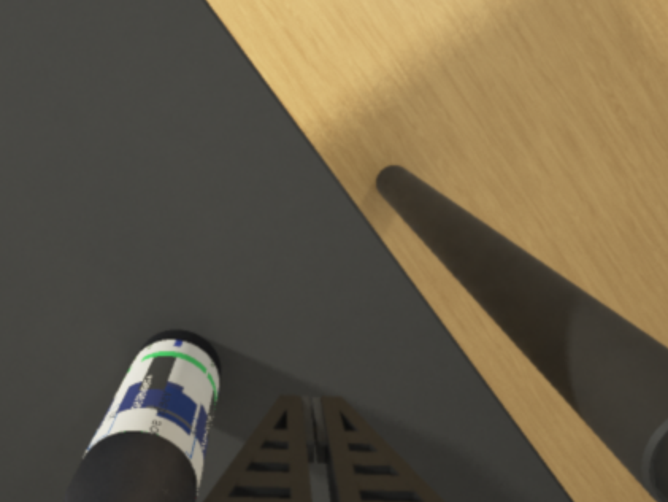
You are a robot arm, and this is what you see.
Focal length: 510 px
depth to the bottle at [138, 475]: 22.9 centimetres
the bottle at [138, 475] to the point at [422, 404] straight line: 21.2 centimetres
measured depth of the point at [311, 100]: 121.6 centimetres
the point at [172, 83] z distance from camera: 29.4 centimetres
depth to the point at [146, 299]: 33.8 centimetres
distance from the point at [435, 164] to the point at [172, 83]: 107.1 centimetres
the point at [435, 164] depth from viewpoint: 130.0 centimetres
